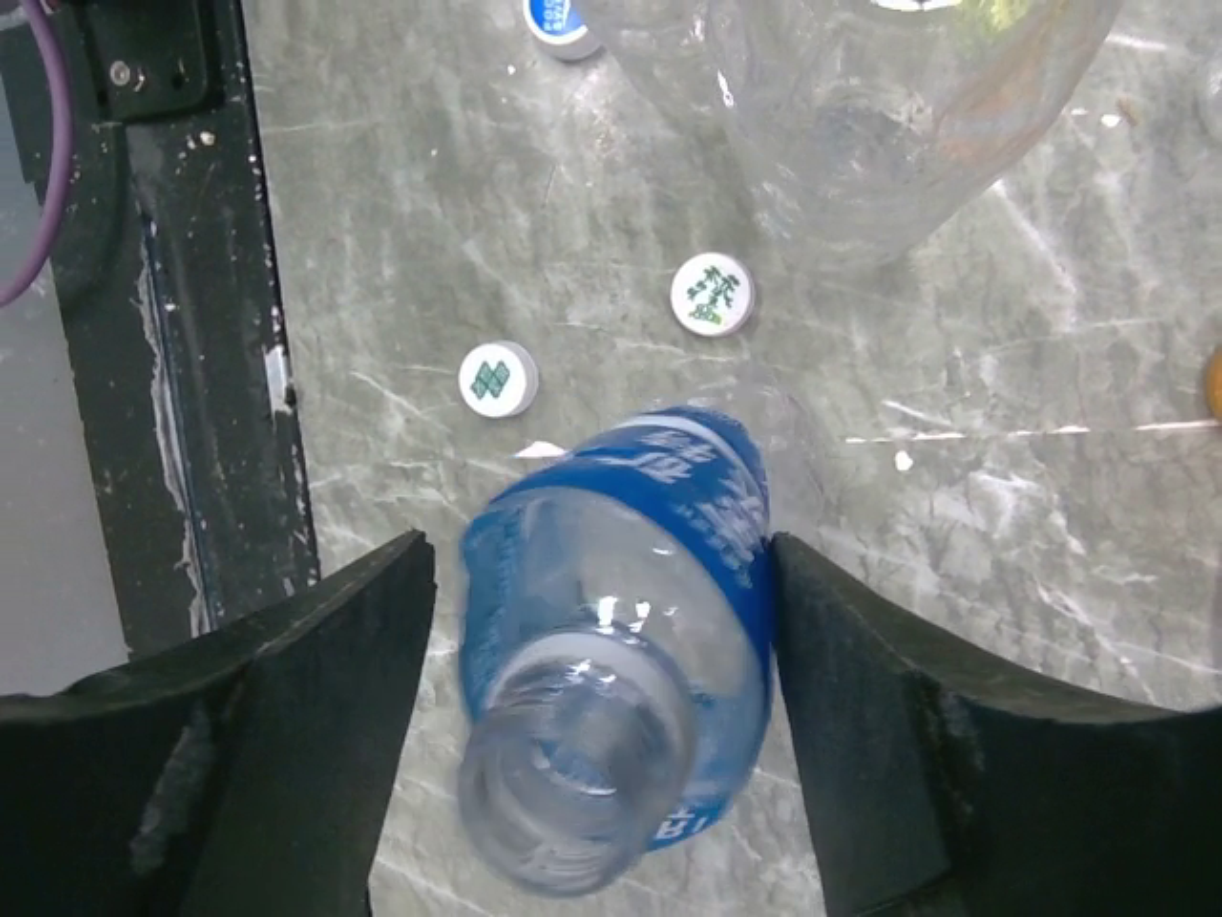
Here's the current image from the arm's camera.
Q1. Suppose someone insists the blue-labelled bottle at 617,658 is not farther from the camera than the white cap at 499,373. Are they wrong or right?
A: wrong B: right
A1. B: right

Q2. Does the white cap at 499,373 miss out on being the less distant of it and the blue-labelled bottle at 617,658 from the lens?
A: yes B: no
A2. A: yes

